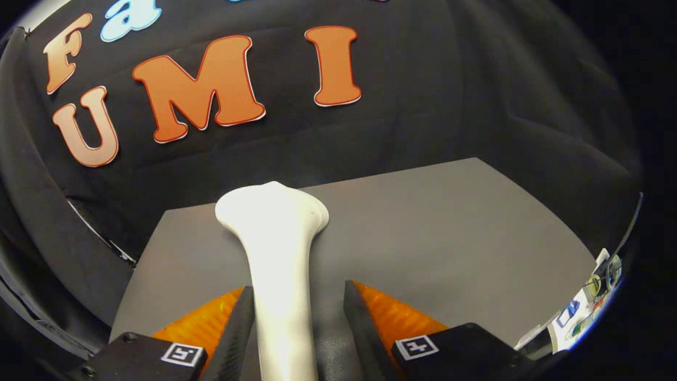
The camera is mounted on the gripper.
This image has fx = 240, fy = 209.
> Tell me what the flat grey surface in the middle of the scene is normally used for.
It is a tabletop, normally used for putting things on and working at.
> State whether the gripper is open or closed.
The gripper is open, with a gap between its two fingers.
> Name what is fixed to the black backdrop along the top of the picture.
Colourful cut-out letters
> Work out whether the bare grey tabletop at [443, 249] or pixel [325, 329] is the more distant one.
the bare grey tabletop at [443, 249]
> Tell me the distance between the camera and pixel [110, 221].
around 66 centimetres
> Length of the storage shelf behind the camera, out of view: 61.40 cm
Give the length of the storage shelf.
61.40 cm
> Estimate the camera's range to pixel [198, 192].
around 77 centimetres
